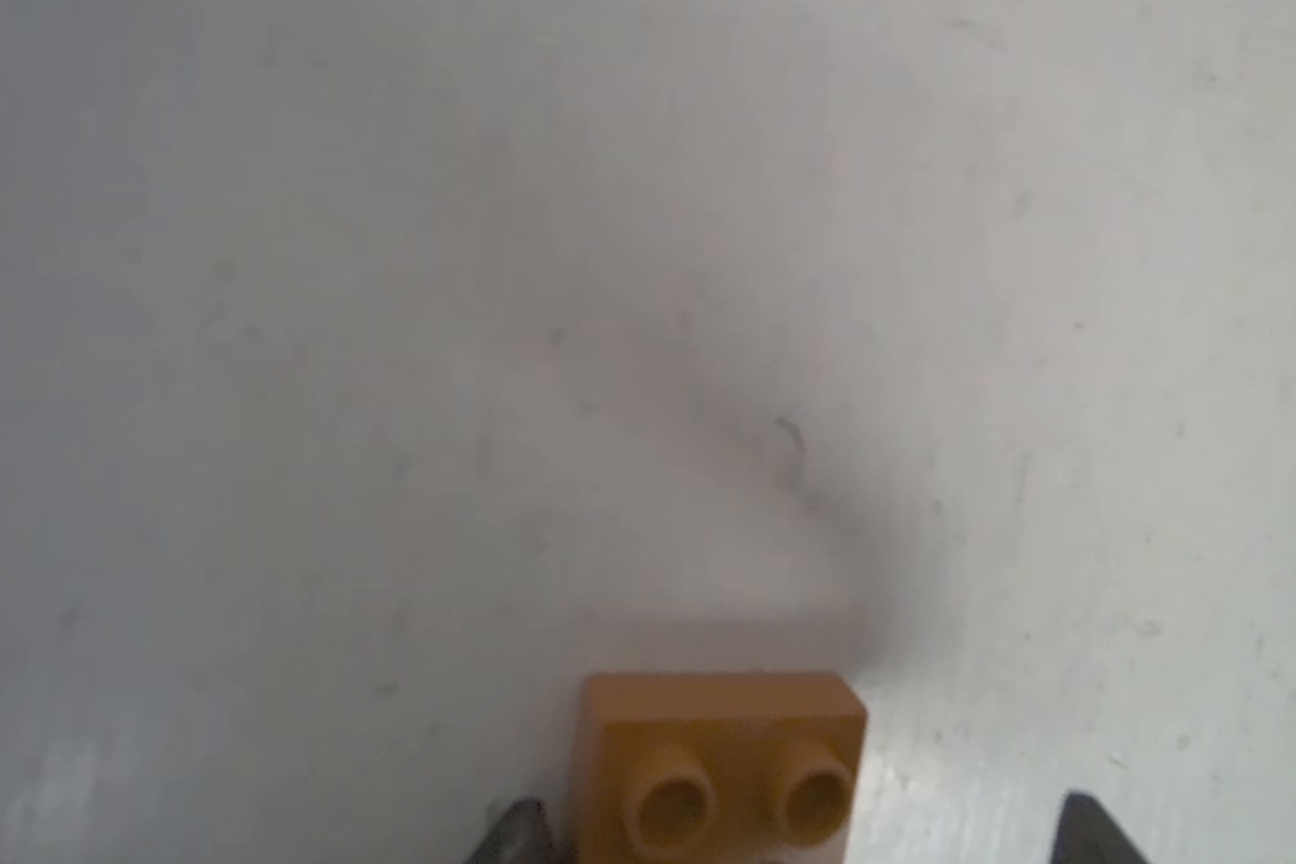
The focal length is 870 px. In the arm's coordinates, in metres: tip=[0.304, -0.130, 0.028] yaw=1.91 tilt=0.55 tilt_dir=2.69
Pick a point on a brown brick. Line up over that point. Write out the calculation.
Brown brick: at (718, 849)
Spot straight below the gripper: (748, 808)
Error right in the picture: about -0.005 m
Error up in the picture: about -0.001 m
Picture right, in the arm's axes = (cos(yaw), sin(yaw)) = (cos(1.91), sin(1.91)) = (-0.333, 0.943)
Picture up, in the arm's axes = (-sin(yaw), cos(yaw)) = (-0.943, -0.333)
Move = error right * picture right + error up * picture up = -0.005 * (-0.333, 0.943) + (-0.001) * (-0.943, -0.333) = (0.003, -0.004) m
Goal = tip + move = (0.304, -0.130) + (0.003, -0.004) = (0.307, -0.134) m
Distance to move = sqrt(0.003^2 + (-0.004)^2) = 0.005 m
Lined up before moving (within 0.02 m)? 0.005 < 0.02, so yes
